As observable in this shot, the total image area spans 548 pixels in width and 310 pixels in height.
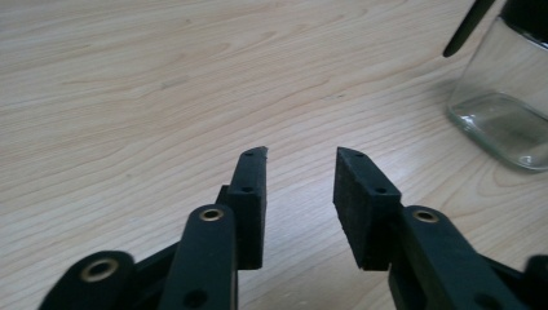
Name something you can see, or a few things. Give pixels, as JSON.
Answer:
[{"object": "jar", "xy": [504, 110]}]

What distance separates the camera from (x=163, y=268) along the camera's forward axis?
65 millimetres

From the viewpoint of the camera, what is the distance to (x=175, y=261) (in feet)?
0.179

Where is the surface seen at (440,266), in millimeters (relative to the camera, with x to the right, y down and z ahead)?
(32, 21, 53)

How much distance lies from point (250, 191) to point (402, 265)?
4.3cm

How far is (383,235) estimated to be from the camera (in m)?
0.076

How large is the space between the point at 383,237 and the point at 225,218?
0.141ft

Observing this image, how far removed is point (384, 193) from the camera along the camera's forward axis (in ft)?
0.244

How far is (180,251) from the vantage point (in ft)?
0.187

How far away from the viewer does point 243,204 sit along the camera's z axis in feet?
0.253

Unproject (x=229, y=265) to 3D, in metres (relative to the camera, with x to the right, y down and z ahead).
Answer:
(-0.009, 0.021, 0.054)

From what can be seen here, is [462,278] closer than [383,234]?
Yes

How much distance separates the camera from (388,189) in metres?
0.076

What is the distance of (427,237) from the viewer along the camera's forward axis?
6.2cm

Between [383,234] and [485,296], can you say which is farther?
[383,234]

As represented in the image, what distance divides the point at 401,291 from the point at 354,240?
21mm
